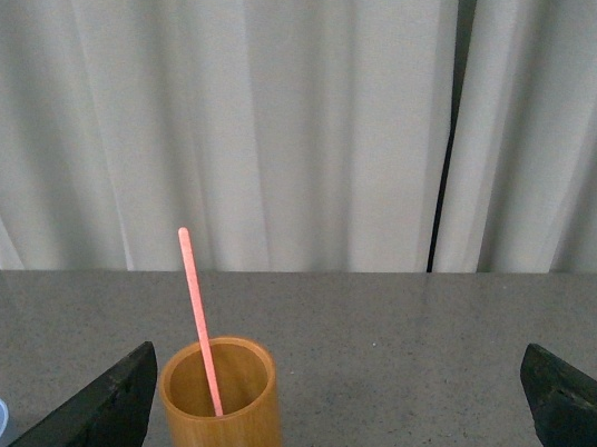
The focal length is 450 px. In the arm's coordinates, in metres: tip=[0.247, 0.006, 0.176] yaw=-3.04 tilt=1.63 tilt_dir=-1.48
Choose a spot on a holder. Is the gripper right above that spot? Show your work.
Holder: at (222, 429)
Spot straight below the gripper: below the picture
Error right in the picture: about -0.057 m
Error up in the picture: about 0.115 m
Picture right, in the arm's axes = (cos(yaw), sin(yaw)) = (cos(-3.04), sin(-3.04)) = (-0.995, -0.101)
Picture up, in the arm's axes = (-sin(yaw), cos(yaw)) = (0.101, -0.995)
Move = error right * picture right + error up * picture up = -0.057 * (-0.995, -0.101) + 0.115 * (0.101, -0.995) = (0.068, -0.109) m
New position = tip + move = (0.247, 0.006) + (0.068, -0.109) = (0.315, -0.103) m
Distance to move = sqrt(0.068^2 + (-0.109)^2) = 0.128 m
Lined up (within 0.02 m)? 0.128 >= 0.02, so no
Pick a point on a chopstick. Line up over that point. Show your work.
Chopstick: at (199, 318)
Spot straight below the gripper: below the picture
Error right in the picture: about -0.078 m
Error up in the picture: about 0.181 m
Picture right, in the arm's axes = (cos(yaw), sin(yaw)) = (cos(-3.04), sin(-3.04)) = (-0.995, -0.101)
Picture up, in the arm's axes = (-sin(yaw), cos(yaw)) = (0.101, -0.995)
Move = error right * picture right + error up * picture up = -0.078 * (-0.995, -0.101) + 0.181 * (0.101, -0.995) = (0.096, -0.172) m
New position = tip + move = (0.247, 0.006) + (0.096, -0.172) = (0.343, -0.166) m
Distance to move = sqrt(0.096^2 + (-0.172)^2) = 0.197 m
Lined up before moving (within 0.02 m)? 0.197 >= 0.02, so no
